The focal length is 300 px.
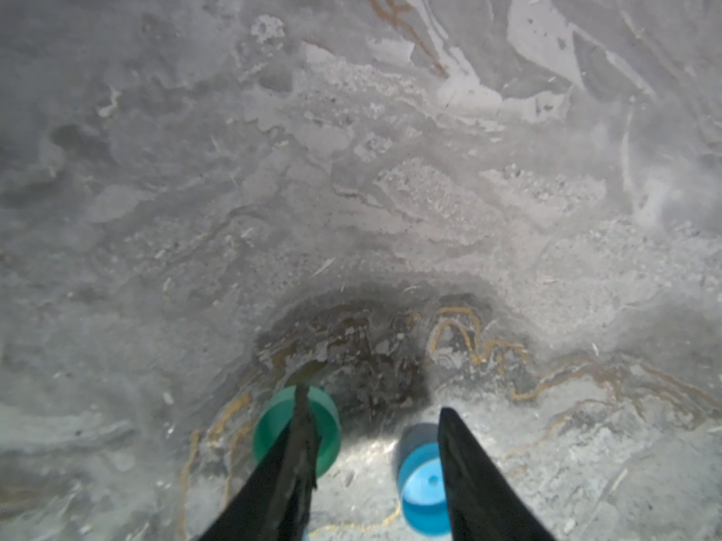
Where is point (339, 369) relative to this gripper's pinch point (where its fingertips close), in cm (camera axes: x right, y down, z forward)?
(-1.2, -1.6, 0.4)

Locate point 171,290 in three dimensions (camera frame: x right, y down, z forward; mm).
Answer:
(-57, 5, 95)

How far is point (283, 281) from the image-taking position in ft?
0.319

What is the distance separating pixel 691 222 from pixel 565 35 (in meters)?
0.080

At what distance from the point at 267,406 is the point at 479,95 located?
0.115 meters

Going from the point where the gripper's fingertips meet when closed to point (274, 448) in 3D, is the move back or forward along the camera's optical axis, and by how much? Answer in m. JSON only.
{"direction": "back", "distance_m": 0.018}

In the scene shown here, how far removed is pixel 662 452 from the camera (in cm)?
11.7

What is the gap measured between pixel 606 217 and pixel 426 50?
0.273 ft

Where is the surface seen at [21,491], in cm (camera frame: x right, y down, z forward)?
(-9.9, 6.1, 9.8)

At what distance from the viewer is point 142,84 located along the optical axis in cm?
8.8

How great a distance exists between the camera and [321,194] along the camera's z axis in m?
0.095

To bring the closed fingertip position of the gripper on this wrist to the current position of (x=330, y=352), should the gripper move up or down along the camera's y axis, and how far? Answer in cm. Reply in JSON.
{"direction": "up", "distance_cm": 2.1}

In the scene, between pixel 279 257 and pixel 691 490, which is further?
pixel 691 490

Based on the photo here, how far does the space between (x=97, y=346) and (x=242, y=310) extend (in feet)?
0.138

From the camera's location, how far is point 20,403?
9.5cm

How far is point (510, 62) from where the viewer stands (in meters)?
0.095

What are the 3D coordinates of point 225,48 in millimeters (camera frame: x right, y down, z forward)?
(-39, -61, 88)

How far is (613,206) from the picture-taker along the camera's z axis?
0.103m

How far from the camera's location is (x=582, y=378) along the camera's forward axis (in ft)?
0.361

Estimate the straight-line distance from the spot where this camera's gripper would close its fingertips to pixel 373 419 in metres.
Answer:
0.007

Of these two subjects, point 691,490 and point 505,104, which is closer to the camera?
point 505,104

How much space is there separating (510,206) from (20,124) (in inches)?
5.77

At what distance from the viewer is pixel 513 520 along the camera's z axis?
6.0 cm

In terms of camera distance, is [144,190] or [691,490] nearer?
[144,190]
